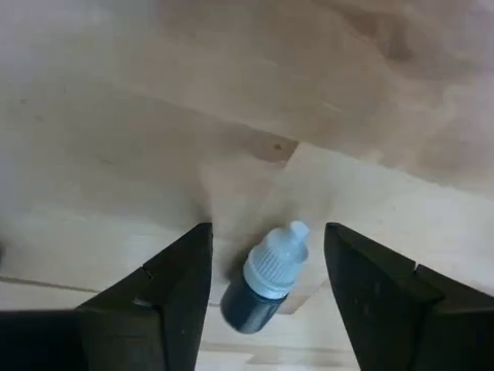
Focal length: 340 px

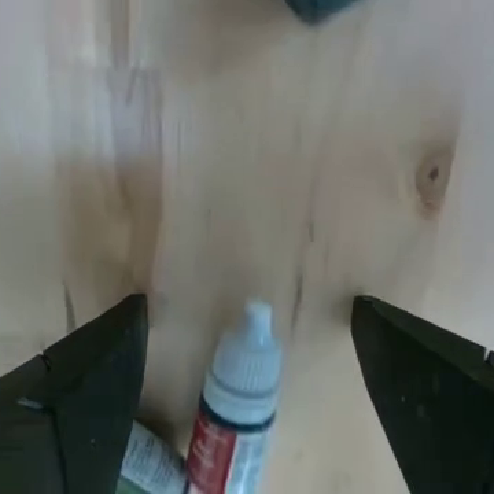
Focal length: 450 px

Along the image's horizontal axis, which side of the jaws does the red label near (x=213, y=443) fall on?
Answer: left
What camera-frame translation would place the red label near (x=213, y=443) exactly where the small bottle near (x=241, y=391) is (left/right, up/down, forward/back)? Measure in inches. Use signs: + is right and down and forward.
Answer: [+0.3, -0.5, -0.1]
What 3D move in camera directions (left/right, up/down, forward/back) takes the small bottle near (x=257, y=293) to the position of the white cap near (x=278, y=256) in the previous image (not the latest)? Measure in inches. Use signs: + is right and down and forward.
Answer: [+0.2, -0.5, -0.2]
